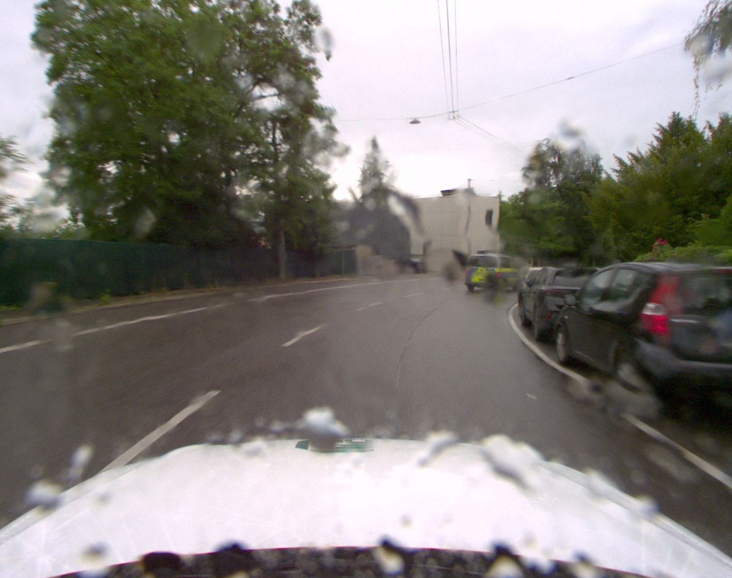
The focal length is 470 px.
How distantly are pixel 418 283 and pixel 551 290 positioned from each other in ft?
62.3

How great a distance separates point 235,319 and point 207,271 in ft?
31.5

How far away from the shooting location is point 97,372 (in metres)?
5.84

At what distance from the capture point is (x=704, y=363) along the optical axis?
4.76 meters

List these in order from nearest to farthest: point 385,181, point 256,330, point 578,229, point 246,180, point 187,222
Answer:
point 256,330 < point 187,222 < point 246,180 < point 578,229 < point 385,181

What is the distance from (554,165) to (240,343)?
5744 cm

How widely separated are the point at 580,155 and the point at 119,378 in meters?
61.1

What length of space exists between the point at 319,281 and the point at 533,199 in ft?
128

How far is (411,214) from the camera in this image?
5085 centimetres

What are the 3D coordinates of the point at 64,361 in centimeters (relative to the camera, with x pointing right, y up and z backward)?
(-437, -104, -654)

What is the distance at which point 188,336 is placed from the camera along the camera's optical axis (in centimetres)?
890

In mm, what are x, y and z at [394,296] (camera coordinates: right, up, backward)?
(1081, -281, -19646)

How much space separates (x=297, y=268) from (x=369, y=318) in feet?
50.0

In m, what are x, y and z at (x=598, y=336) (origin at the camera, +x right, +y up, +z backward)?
(2.76, -0.55, -5.99)

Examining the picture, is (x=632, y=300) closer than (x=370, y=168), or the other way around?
(x=632, y=300)

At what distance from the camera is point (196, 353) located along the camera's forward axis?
24.0 ft

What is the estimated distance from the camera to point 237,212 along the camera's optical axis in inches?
840

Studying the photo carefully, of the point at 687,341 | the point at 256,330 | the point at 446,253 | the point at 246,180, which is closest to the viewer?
the point at 687,341

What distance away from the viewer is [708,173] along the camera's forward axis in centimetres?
2221

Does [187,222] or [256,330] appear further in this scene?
[187,222]

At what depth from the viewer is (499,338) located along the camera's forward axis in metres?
9.88

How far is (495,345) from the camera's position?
30.0 ft

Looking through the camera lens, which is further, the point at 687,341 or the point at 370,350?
the point at 370,350
